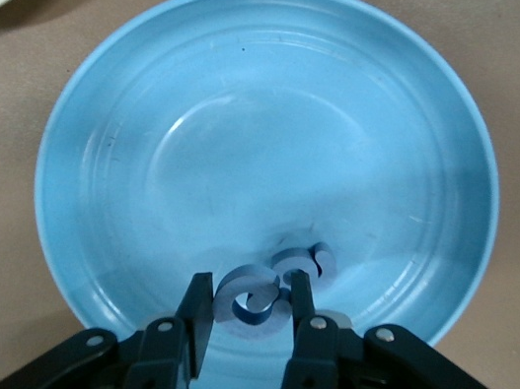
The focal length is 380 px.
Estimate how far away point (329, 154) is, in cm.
17.8
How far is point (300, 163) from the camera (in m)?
0.180
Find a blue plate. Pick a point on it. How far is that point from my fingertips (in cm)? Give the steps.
Where the fingertips would meet: at (250, 292), depth ~ 16.4 cm
Blue plate: at (252, 120), depth ~ 17.5 cm
Forward = object depth - fingertip depth = 17.5 - 16.4 = 1.1 cm
Right of the fingertips ~ 0.0 cm
Down from the fingertips ~ -7.5 cm
Total distance = sqrt(forward**2 + right**2 + down**2) = sqrt(1.1**2 + 0.0**2 + (-7.5)**2) = 7.6 cm
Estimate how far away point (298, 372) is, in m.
0.087
